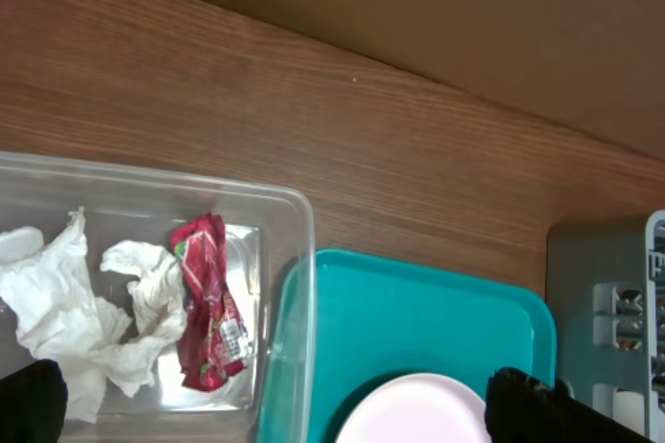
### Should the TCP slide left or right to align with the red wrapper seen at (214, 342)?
left

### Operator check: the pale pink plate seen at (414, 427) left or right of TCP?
right

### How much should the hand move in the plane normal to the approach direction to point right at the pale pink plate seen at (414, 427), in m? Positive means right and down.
0.128, 0.279

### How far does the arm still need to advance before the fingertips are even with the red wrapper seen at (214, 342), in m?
0.199

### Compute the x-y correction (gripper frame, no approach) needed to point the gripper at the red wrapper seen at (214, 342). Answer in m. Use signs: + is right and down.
-0.050, 0.159

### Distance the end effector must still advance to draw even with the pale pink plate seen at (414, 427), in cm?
22.1

